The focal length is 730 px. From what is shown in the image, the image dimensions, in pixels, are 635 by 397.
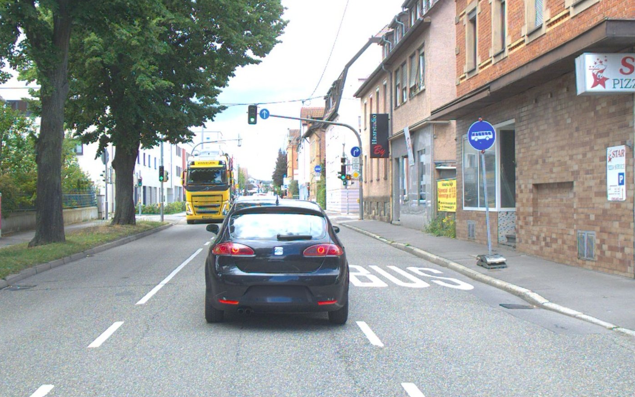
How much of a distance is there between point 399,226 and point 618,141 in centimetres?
1895

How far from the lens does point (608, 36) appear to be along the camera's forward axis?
11641 mm

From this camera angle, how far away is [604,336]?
847cm

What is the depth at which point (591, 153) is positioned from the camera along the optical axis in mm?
14076

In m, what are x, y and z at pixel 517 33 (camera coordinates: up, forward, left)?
(3.83, 18.07, -4.87)

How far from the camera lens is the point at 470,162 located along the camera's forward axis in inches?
878

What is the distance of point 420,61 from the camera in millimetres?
29081

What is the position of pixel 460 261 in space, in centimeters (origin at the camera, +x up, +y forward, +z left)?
(-133, 1643, -317)

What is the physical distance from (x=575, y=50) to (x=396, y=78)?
69.9ft

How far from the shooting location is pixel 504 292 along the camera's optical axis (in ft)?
40.3

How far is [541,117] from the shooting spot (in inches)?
650

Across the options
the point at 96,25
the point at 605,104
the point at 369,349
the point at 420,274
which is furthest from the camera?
the point at 96,25

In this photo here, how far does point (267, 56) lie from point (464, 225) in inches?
543

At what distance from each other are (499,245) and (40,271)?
11.5 meters

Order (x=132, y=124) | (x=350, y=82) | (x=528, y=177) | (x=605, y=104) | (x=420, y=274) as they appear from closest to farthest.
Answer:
(x=605, y=104) → (x=420, y=274) → (x=528, y=177) → (x=132, y=124) → (x=350, y=82)

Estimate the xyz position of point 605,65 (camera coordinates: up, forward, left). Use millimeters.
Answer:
(2083, 12186, -4707)

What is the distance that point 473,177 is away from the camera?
22363 mm

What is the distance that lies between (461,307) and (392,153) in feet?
80.0

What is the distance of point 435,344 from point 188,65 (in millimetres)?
28056

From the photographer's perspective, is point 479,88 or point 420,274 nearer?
point 420,274

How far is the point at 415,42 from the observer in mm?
29617

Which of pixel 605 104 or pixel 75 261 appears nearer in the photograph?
pixel 605 104
